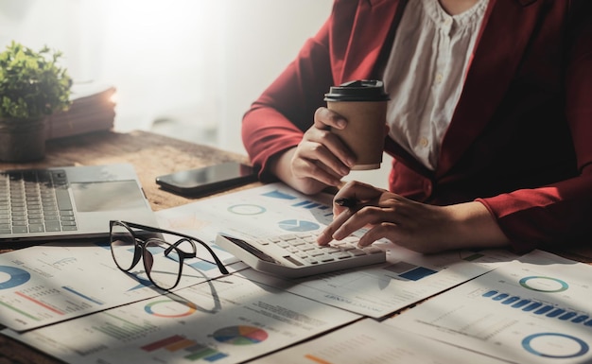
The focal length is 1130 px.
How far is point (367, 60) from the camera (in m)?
1.661
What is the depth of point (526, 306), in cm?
117.9
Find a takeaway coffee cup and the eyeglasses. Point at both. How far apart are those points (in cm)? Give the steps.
Takeaway coffee cup: pixel (361, 119), depth ≈ 138.4 cm
Eyeglasses: pixel (155, 251), depth ≈ 131.8 cm
Offset in the image plane ≈ 29.0 cm
Depth offset = 138.4 - 131.8 = 6.6 cm
Straight-line distance = sqrt(offset in the image plane^2 + depth offset^2) = sqrt(29.0^2 + 6.6^2) = 29.7 cm
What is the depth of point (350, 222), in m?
1.328
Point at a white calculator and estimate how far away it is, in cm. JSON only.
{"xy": [301, 253], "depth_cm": 128.2}
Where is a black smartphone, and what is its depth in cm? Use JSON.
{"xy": [208, 179], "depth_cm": 161.8}
